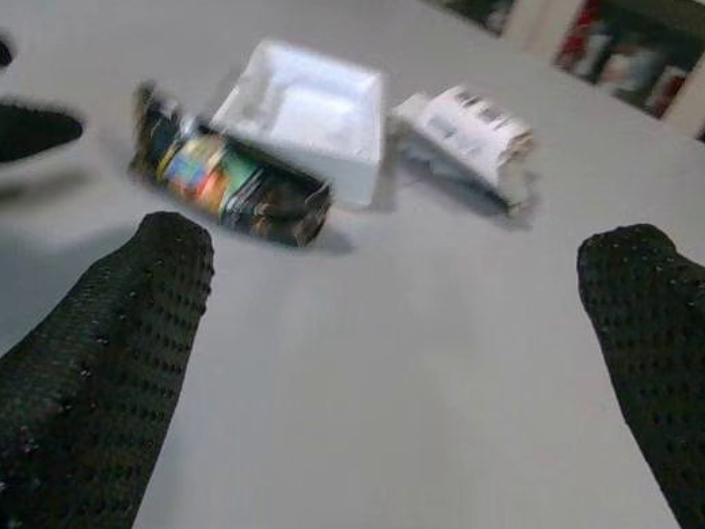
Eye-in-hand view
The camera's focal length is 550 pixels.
Q1. What's the z-distance of the dark snack wrapper from the camera?
A: 425 mm
B: 276 mm
A1. B

Q2. Is the dark snack wrapper's width under 72 mm?
A: Yes
B: No
A2. A

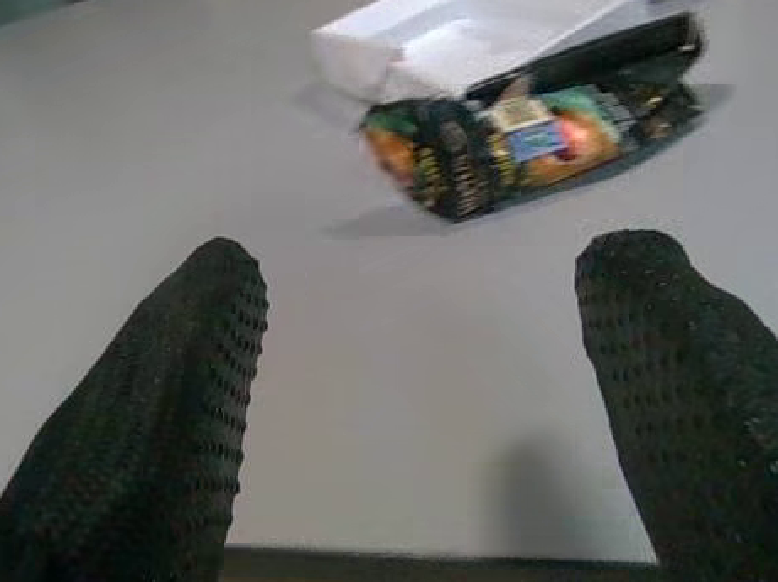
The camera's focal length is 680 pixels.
Q3. What's the z-distance of the dark snack wrapper from the camera?
A: 134 mm
B: 240 mm
C: 42 mm
D: 75 mm
A3. B

